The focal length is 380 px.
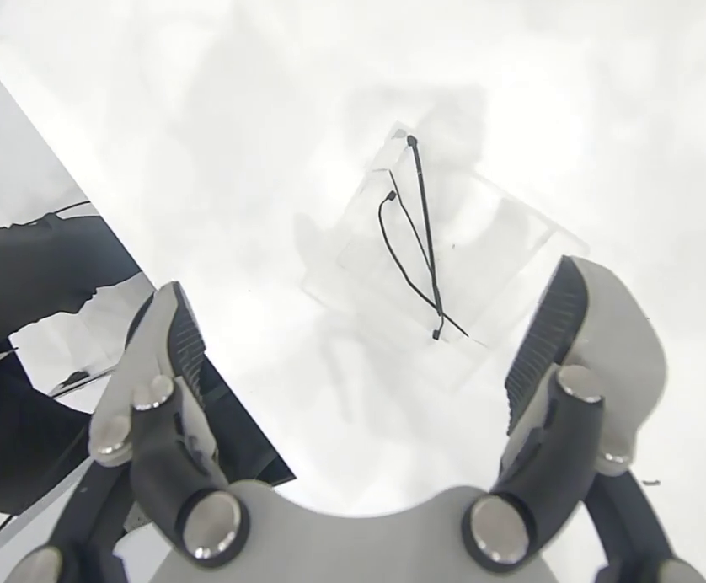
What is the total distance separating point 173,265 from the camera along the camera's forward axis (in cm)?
25.3

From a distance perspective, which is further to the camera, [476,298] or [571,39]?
[476,298]

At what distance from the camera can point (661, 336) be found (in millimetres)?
179

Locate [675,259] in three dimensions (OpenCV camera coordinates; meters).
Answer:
(0.146, -0.015, 0.166)

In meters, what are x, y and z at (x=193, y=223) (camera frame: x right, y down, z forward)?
(-0.101, -0.044, 0.236)

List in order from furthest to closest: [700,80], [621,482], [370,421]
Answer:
1. [370,421]
2. [700,80]
3. [621,482]

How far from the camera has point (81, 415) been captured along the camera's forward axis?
73.8 cm

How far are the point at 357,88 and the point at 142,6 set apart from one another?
13.4 cm

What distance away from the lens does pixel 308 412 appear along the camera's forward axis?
0.261 metres

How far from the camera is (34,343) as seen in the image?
1.282 meters

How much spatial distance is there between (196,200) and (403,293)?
5.45 inches

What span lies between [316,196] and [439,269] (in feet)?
0.256

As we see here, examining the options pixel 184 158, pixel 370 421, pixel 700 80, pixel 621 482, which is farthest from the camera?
pixel 370 421

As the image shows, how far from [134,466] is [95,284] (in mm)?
648

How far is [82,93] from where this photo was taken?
0.228 m

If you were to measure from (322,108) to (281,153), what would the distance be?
34 millimetres

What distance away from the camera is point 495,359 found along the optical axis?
0.682 feet

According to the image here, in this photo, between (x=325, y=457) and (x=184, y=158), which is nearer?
(x=184, y=158)

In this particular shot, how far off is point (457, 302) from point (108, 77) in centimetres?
24.6

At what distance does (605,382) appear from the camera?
7.6 centimetres

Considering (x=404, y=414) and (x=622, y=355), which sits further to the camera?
(x=404, y=414)

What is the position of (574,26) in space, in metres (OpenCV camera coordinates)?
(0.093, -0.112, 0.147)

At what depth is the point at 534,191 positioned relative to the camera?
17.3 centimetres
